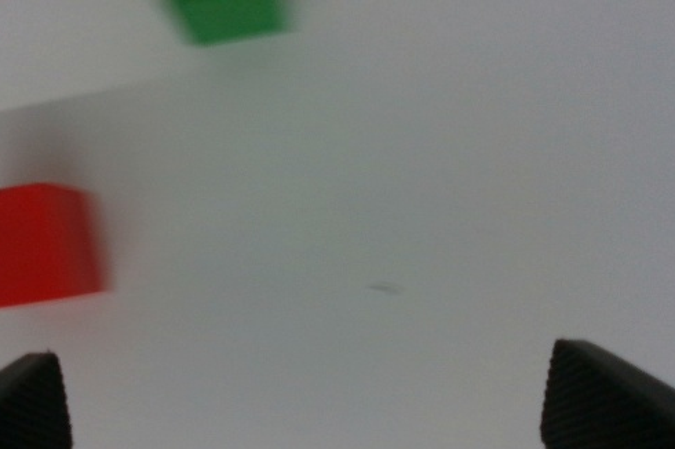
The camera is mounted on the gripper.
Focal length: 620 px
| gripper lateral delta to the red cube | 11 centimetres to the left |
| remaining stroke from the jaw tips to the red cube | 14 centimetres |
